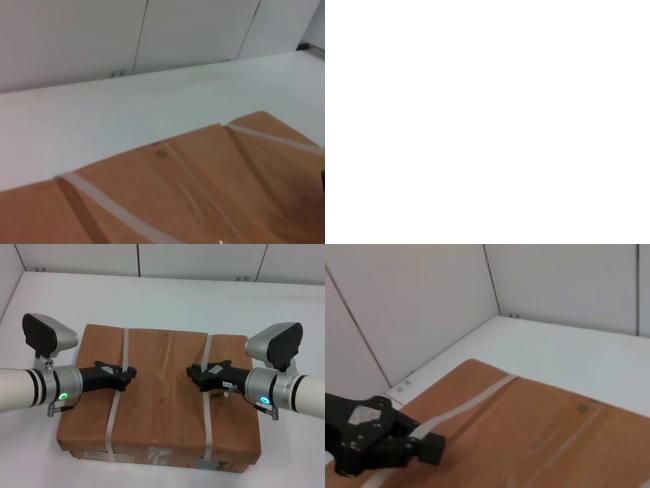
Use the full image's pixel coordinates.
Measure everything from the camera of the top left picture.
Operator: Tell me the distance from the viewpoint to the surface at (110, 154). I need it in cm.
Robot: 54.1 cm
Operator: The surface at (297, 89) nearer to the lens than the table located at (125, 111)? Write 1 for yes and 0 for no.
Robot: 0
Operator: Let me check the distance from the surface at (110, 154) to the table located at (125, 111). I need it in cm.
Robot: 14.8 cm
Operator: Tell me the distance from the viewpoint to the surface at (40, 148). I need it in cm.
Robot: 52.0 cm
